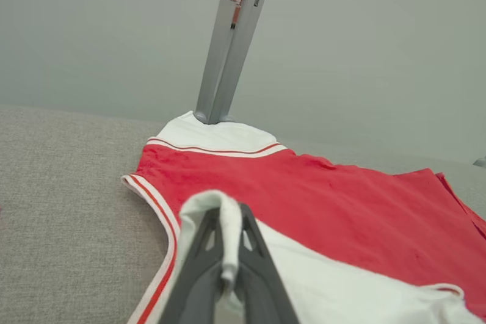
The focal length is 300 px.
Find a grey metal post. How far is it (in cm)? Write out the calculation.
Location: (229, 54)
Opposite edges: (208, 48), (245, 57)
Size in the image = sqrt((245 - 208)**2 + (57 - 48)**2) = 38 px
Actual size ~ 7.6 cm
Distance = focal length * actual size / size in the image = 300 * 7.6 / 38 = 60.0 cm
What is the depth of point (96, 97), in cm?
59.2
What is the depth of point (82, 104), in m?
0.60
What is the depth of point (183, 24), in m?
0.53
